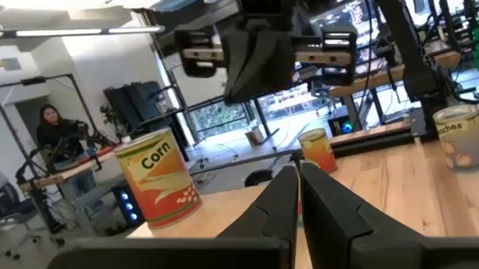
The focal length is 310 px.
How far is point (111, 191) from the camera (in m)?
3.214
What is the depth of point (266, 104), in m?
4.567
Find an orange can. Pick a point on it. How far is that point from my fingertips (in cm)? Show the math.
Where the fingertips would meet: pixel (296, 178), depth ≈ 11.0 cm
Orange can: pixel (318, 154), depth ≈ 69.8 cm
Forward = object depth - fingertip depth = 69.8 - 11.0 = 58.8 cm
Right of the fingertips ≈ 10.4 cm
Down from the fingertips ≈ 5.0 cm
Distance = √(forward² + right² + down²) = √(58.8² + 10.4² + 5.0²) = 59.9 cm
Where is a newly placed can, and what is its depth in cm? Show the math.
Pixel: (151, 162)
Edge pixels: (141, 137), (177, 220)
Apparent span = √((177 - 141)² + (220 - 137)²) = 90 px
Actual span ≈ 10.1 cm
Depth = focal length · actual span / apparent span = 310 · 10.1 / 90 = 34.8 cm
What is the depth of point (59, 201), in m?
3.306
